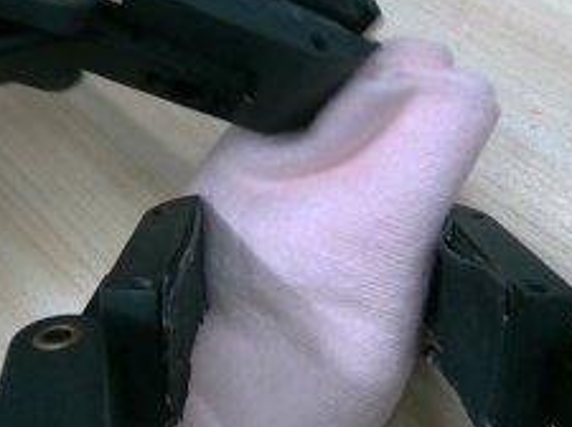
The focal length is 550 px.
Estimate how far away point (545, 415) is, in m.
0.07
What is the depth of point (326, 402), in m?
0.08
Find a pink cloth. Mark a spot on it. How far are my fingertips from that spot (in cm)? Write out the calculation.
Where the fingertips would meet: pixel (309, 253), depth ≈ 11.2 cm
Pink cloth: pixel (329, 196), depth ≈ 8.1 cm
Ahead = object depth − fingertip depth = 8.1 − 11.2 = -3.1 cm
Right of the fingertips ≈ 0.0 cm
Down from the fingertips ≈ -1.1 cm
Distance = √(ahead² + right² + down²) = √((-3.1)² + 0.0² + (-1.1)²) = 3.3 cm
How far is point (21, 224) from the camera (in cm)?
14.0
